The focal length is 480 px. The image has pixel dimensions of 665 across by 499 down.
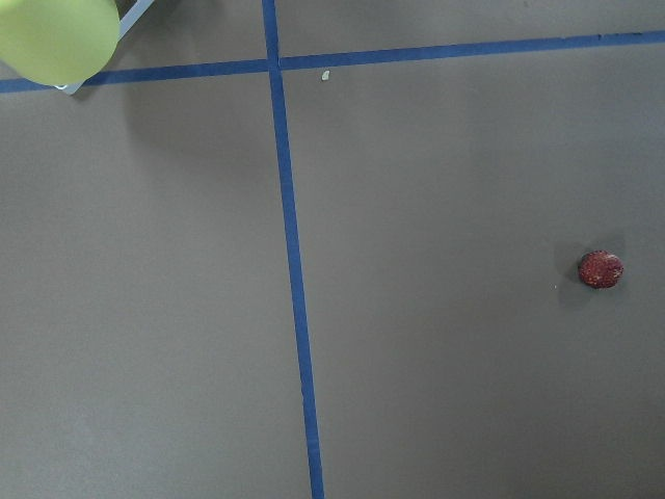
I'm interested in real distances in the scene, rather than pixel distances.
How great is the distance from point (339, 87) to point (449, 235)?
147 millimetres

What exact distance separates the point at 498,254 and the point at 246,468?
26.7cm

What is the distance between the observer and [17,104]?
0.367m

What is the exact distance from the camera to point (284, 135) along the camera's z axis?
14.99 inches

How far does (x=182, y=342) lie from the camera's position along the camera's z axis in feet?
1.253

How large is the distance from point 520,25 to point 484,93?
2.43 inches

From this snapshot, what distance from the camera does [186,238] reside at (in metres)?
0.379

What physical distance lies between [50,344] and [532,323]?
385mm

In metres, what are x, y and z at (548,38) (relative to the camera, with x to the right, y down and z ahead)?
(0.174, -0.173, 0.391)

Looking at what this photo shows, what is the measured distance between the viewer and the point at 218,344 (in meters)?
0.384

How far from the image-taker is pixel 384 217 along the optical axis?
38.8 cm

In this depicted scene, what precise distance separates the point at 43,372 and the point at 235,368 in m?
0.149

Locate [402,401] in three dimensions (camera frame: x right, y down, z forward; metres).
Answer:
(0.057, 0.122, 0.394)

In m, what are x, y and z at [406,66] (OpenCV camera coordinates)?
(0.059, -0.148, 0.385)

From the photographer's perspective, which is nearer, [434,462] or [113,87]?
[113,87]

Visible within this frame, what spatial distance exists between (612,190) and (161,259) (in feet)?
1.214

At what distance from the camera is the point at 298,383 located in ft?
1.275

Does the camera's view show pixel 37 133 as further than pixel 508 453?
No

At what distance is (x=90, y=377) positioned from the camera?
14.90 inches

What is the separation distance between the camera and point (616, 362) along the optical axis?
40.4 centimetres
